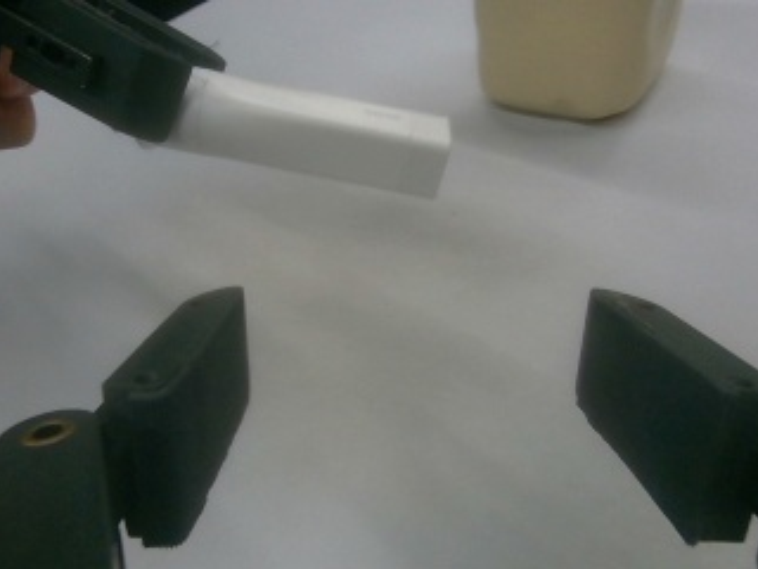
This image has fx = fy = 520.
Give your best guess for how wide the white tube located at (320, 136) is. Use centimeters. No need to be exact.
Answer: 2 cm
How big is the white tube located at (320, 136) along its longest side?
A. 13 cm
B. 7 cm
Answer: B. 7 cm
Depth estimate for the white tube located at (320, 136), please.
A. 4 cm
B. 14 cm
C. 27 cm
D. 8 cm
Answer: B. 14 cm
